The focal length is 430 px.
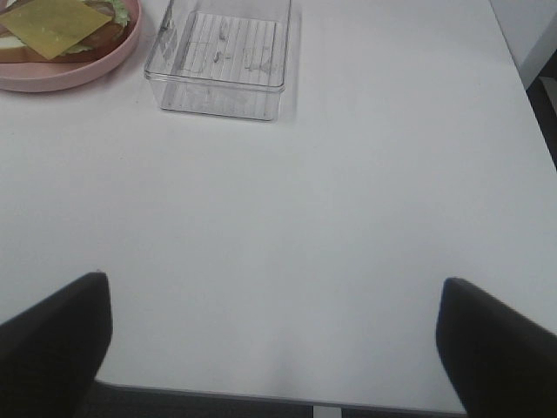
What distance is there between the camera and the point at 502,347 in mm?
93

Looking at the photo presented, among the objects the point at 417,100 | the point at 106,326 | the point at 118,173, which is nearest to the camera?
the point at 106,326

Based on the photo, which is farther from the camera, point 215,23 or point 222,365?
point 215,23

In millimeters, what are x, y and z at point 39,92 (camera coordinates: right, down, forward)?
(-241, -102, 442)

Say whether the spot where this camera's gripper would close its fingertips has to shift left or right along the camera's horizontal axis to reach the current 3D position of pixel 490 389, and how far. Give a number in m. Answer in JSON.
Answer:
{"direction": "right", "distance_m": 0.047}

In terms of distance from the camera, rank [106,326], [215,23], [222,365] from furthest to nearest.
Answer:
1. [215,23]
2. [222,365]
3. [106,326]

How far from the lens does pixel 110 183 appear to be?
1.270 ft

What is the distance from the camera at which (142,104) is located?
44.3cm

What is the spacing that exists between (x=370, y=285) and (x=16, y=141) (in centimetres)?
34.3

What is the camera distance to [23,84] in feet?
1.385

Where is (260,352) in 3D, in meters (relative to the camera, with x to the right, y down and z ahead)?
(-0.013, 0.114, 0.314)

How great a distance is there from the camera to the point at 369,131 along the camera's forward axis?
44.6 cm

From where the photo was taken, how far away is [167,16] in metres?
0.454

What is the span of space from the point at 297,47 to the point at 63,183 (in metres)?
0.296

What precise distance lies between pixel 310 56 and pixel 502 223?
0.273m

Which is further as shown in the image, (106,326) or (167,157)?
(167,157)

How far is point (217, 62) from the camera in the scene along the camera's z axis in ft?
1.606

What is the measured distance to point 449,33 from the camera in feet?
1.807

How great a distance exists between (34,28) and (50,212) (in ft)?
0.695

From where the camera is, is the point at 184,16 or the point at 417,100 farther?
the point at 184,16

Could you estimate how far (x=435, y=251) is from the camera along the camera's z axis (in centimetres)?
37.1

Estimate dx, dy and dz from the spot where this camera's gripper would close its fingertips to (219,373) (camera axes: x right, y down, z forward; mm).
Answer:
(-41, 93, 184)

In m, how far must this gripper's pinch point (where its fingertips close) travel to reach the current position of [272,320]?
0.217

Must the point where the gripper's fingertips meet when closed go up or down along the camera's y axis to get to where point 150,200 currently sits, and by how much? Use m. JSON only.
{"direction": "up", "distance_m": 0.025}

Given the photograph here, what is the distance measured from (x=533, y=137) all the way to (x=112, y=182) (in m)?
0.422

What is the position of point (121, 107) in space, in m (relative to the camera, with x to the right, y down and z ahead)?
(-0.158, -0.087, 0.440)

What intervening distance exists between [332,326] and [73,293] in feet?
0.840
